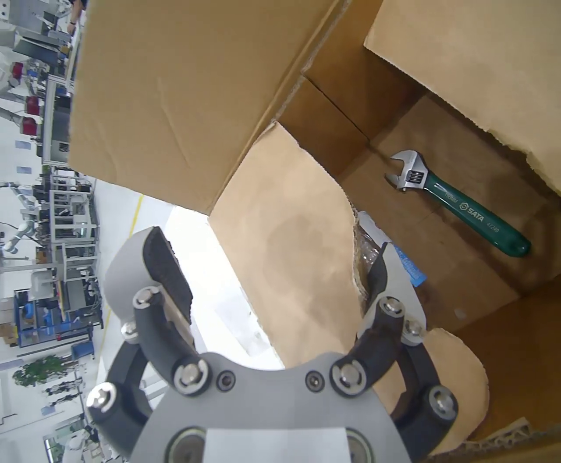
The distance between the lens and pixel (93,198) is 422.1 centimetres.
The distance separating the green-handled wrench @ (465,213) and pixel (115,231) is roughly 401.2 centimetres.
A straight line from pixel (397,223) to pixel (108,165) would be 29.2 centimetres long.
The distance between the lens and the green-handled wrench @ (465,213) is 19.4 centimetres.
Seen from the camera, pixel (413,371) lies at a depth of 7.1 centimetres.
